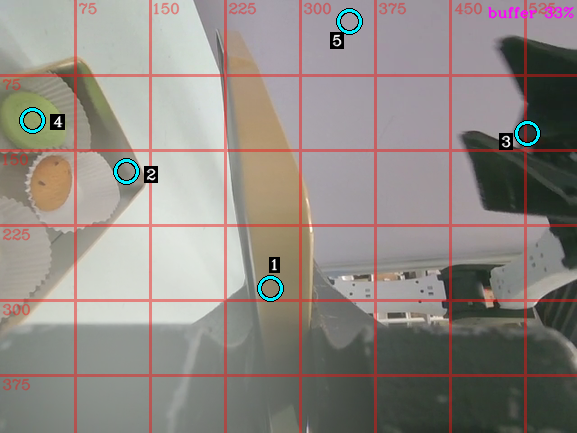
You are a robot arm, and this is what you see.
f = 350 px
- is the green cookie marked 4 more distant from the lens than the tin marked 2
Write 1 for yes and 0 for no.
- 0
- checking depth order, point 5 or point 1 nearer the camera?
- Point 1.
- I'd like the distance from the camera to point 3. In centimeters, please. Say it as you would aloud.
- Thirty-one centimetres.
